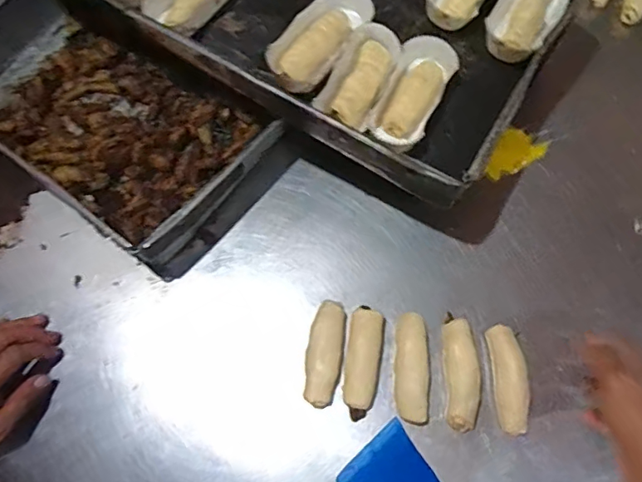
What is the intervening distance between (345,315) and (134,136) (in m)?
0.325

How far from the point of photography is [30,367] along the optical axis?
0.525 m

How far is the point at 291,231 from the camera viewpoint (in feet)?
1.898

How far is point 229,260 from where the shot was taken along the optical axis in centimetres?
57.3

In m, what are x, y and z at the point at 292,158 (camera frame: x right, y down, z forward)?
(-0.033, -0.101, 0.615)

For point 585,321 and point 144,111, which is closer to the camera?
point 585,321

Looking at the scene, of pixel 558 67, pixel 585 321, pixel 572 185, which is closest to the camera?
pixel 585 321

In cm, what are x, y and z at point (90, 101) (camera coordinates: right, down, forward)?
(-29.2, -17.8, 66.3)

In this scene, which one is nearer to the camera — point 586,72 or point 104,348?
point 104,348

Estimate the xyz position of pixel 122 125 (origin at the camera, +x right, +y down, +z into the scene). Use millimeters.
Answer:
(-238, -139, 625)

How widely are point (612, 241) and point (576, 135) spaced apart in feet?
0.471

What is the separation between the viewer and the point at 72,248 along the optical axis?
59.6cm

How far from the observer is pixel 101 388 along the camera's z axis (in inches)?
21.05

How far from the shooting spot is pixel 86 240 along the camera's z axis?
59.6 cm

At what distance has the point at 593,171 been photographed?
1.927 ft

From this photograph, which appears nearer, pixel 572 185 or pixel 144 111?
pixel 572 185

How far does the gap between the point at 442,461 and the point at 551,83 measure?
1.581 feet

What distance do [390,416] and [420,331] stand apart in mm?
90

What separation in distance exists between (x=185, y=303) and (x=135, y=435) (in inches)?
5.47

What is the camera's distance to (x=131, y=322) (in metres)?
0.558

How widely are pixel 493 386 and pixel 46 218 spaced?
533 millimetres

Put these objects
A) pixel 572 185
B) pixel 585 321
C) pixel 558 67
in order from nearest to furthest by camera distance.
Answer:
pixel 585 321 → pixel 572 185 → pixel 558 67

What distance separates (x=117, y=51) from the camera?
667mm
